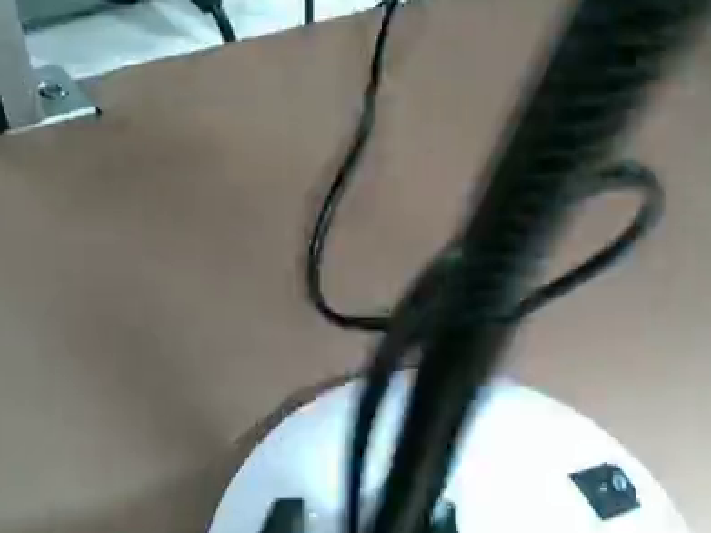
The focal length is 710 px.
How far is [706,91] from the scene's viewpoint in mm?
402

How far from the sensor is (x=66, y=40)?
1.223ft

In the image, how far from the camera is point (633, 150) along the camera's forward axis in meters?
0.35

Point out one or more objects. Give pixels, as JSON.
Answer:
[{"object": "black cable", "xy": [340, 190]}]

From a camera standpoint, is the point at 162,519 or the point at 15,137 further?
the point at 15,137

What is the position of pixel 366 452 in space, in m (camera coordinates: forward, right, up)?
(0.153, 0.002, -0.041)

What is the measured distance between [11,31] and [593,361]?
24.3 centimetres

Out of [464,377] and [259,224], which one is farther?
[259,224]

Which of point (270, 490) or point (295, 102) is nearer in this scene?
point (270, 490)

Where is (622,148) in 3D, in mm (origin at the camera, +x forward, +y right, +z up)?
(350, 135, 60)

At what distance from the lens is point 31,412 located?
211 mm

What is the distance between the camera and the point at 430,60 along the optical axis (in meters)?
0.39

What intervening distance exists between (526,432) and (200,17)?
0.991 ft

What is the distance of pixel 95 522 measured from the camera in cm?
19.0

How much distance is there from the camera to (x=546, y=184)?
0.223 feet

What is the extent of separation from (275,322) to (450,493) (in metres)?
0.09

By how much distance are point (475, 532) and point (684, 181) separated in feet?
0.76

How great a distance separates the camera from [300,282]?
261 millimetres
